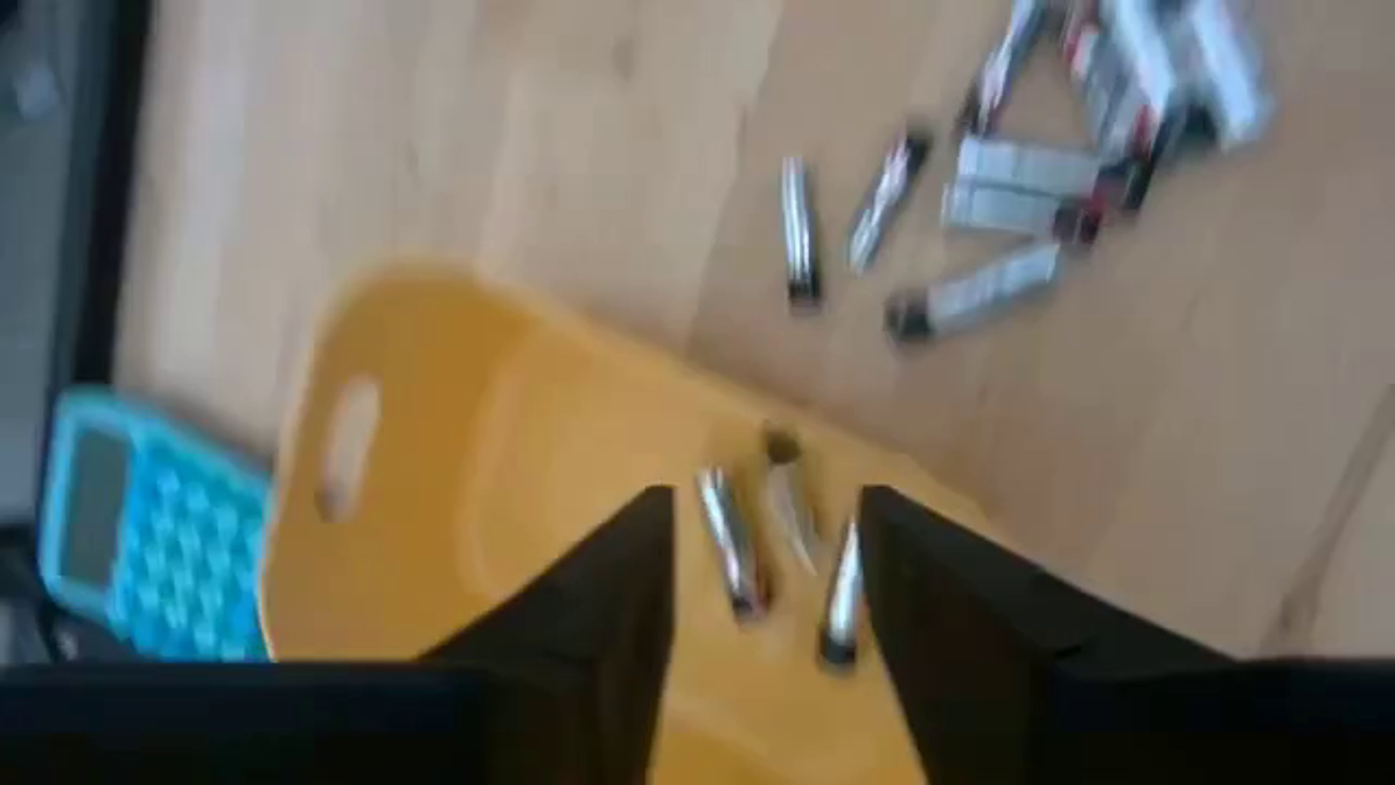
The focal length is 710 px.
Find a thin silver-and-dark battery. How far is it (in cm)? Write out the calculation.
Location: (844, 587)
Edge pixels: (835, 668), (849, 522)
Span in pixels = √((849 − 835)² + (668 − 522)²) = 147 px
True span ≈ 4.9 cm
Distance = focal length × true span ÷ span in pixels = 710 × 4.9 ÷ 147 = 23.7 cm
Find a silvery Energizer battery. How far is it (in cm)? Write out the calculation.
Location: (744, 578)
Edge pixels: (711, 470), (756, 618)
Span in pixels = √((756 − 711)² + (618 − 470)²) = 155 px
True span ≈ 5.3 cm
Distance = focal length × true span ÷ span in pixels = 710 × 5.3 ÷ 155 = 24.3 cm
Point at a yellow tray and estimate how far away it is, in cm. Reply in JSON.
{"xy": [546, 417], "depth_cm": 26.9}
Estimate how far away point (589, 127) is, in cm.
25.6
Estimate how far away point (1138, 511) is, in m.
0.204
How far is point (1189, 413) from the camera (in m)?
0.198
